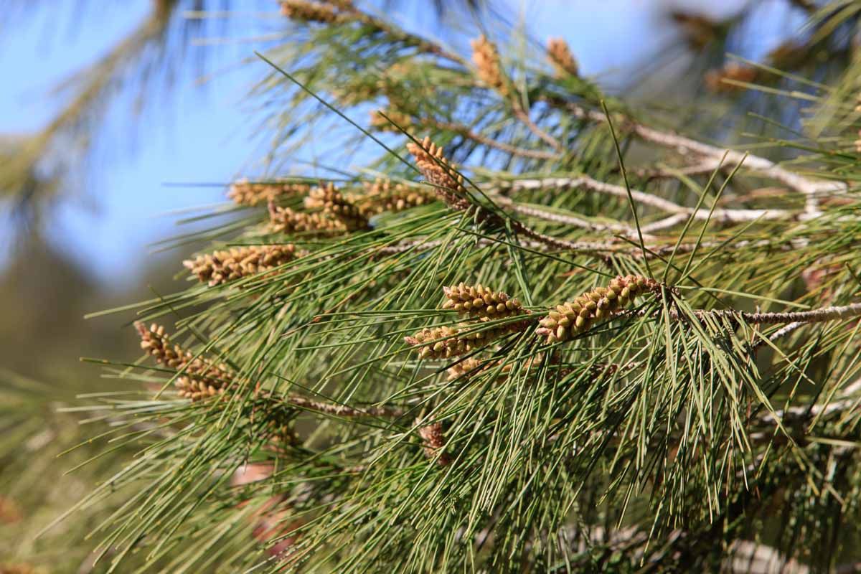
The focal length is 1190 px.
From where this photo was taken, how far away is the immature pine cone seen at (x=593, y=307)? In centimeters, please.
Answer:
42.4 centimeters.
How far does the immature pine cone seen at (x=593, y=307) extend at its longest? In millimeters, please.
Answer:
46 millimeters.
